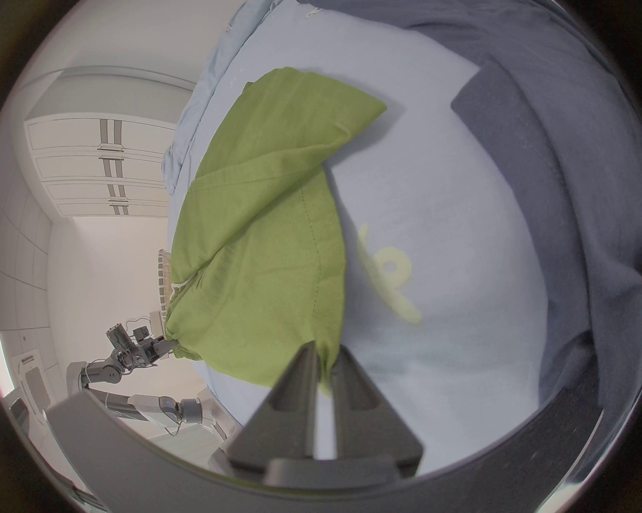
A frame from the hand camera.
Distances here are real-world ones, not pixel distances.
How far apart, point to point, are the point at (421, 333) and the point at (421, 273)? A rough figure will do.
3 centimeters.
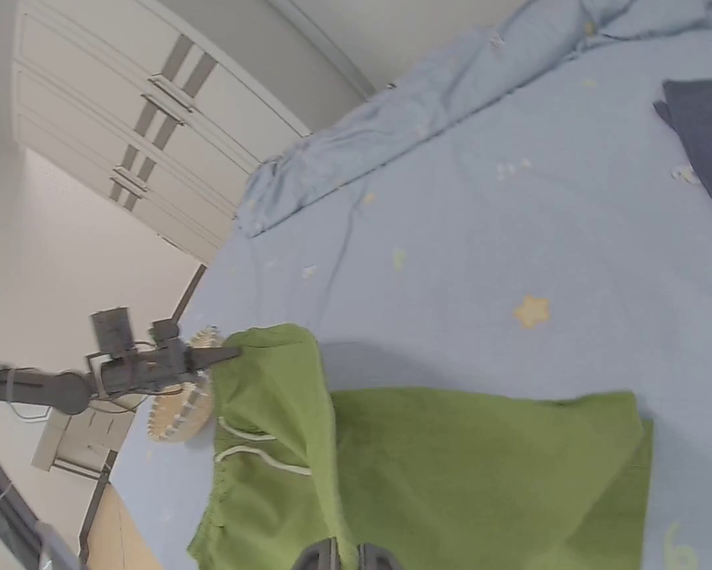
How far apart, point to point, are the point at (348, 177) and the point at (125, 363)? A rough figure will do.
62 centimeters.
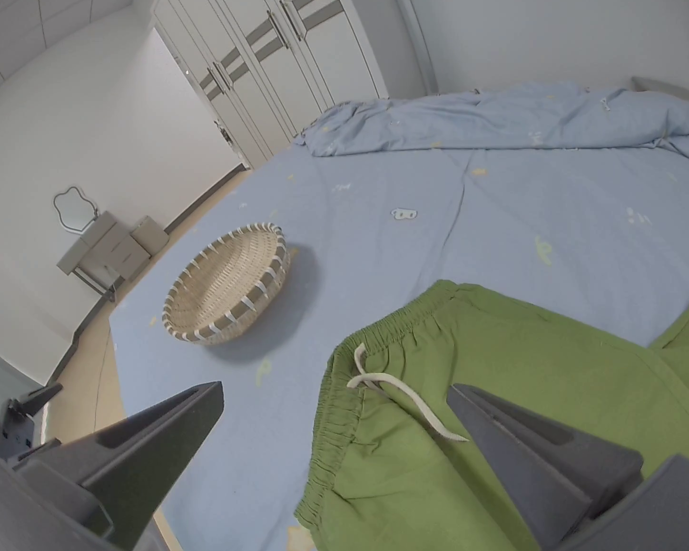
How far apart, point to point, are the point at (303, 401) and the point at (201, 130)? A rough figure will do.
347 centimeters.
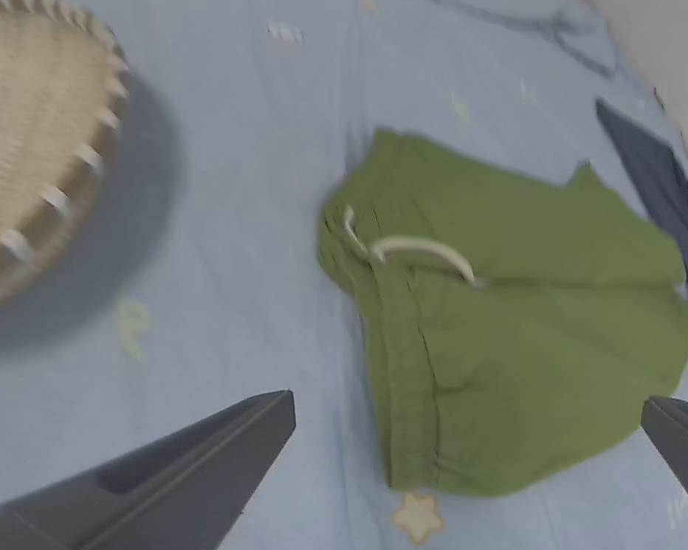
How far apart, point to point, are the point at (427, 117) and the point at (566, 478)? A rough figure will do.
40 centimeters.
